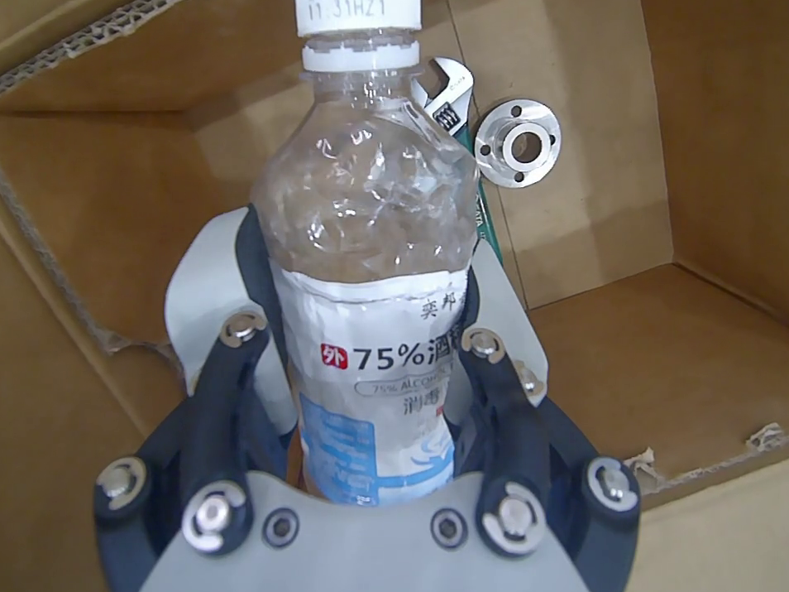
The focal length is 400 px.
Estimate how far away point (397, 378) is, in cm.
11.0
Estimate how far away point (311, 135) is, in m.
0.100
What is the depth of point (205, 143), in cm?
26.7
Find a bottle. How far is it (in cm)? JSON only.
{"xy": [367, 200], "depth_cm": 9.4}
